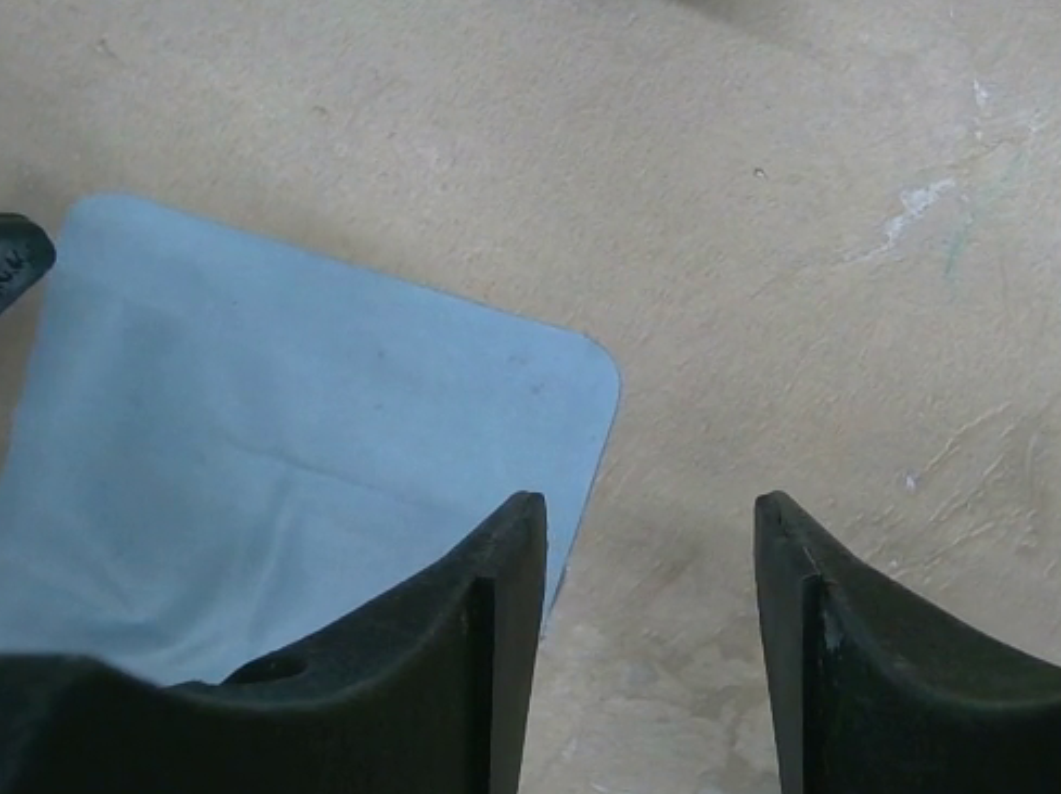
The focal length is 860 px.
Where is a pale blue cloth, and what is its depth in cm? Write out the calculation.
Location: (263, 428)
Opposite edges: (19, 414), (563, 570)
Size in the image = √((563 − 19)² + (570 − 414)²) = 566 px
Actual size ≈ 13.5 cm
Distance from the camera = focal length × actual size / size in the image = 860 × 13.5 / 566 = 20.5 cm
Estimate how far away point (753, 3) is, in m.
0.189
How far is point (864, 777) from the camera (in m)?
0.071
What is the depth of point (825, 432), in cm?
20.0
